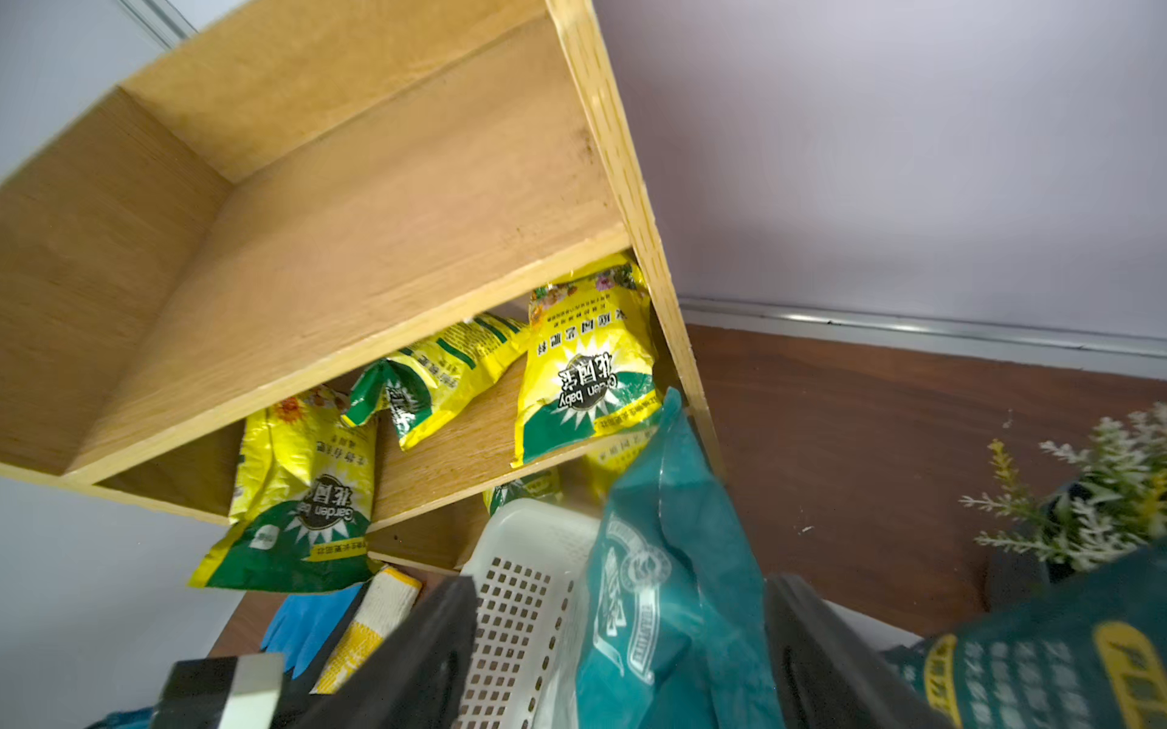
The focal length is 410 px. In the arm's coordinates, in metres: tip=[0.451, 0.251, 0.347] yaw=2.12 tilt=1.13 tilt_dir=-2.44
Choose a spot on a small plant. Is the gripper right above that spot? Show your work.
Small plant: pixel (1063, 520)
Going straight down, the gripper lands at: (665, 639)
Gap right in the picture: about 0.194 m
Gap up in the picture: about 0.051 m
Picture right, in the arm's axes = (cos(yaw), sin(yaw)) = (cos(2.12), sin(2.12)) = (-0.522, 0.853)
Picture up, in the arm's axes = (-sin(yaw), cos(yaw)) = (-0.853, -0.522)
Move = gap right * picture right + gap up * picture up = 0.194 * (-0.522, 0.853) + 0.051 * (-0.853, -0.522) = (-0.145, 0.139) m
Target = tip + move = (0.451, 0.251) + (-0.145, 0.139) = (0.306, 0.390) m
Length of the move = sqrt((-0.145)^2 + 0.139^2) = 0.201 m
Lined up (within 0.02 m)? 0.201 >= 0.02, so no
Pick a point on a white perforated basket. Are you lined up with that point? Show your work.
White perforated basket: pixel (529, 563)
Going straight down, the gripper lands at: (665, 639)
Gap right in the picture: about -0.158 m
Gap up in the picture: about 0.077 m
Picture right, in the arm's axes = (cos(yaw), sin(yaw)) = (cos(2.12), sin(2.12)) = (-0.522, 0.853)
Picture up, in the arm's axes = (-sin(yaw), cos(yaw)) = (-0.853, -0.522)
Move = gap right * picture right + gap up * picture up = -0.158 * (-0.522, 0.853) + 0.077 * (-0.853, -0.522) = (0.017, -0.175) m
Target = tip + move = (0.451, 0.251) + (0.017, -0.175) = (0.468, 0.076) m
Length of the move = sqrt(0.017^2 + (-0.175)^2) = 0.176 m
Lined up (within 0.02 m)? 0.176 >= 0.02, so no
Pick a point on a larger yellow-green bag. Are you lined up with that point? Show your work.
Larger yellow-green bag: pixel (589, 388)
Going straight down, the gripper lands at: (665, 639)
Gap right in the picture: about -0.040 m
Gap up in the picture: about 0.134 m
Picture right, in the arm's axes = (cos(yaw), sin(yaw)) = (cos(2.12), sin(2.12)) = (-0.522, 0.853)
Picture up, in the arm's axes = (-sin(yaw), cos(yaw)) = (-0.853, -0.522)
Move = gap right * picture right + gap up * picture up = -0.040 * (-0.522, 0.853) + 0.134 * (-0.853, -0.522) = (-0.093, -0.104) m
Target = tip + move = (0.451, 0.251) + (-0.093, -0.104) = (0.358, 0.147) m
Length of the move = sqrt((-0.093)^2 + (-0.104)^2) = 0.140 m
Lined up (within 0.02 m)? 0.140 >= 0.02, so no
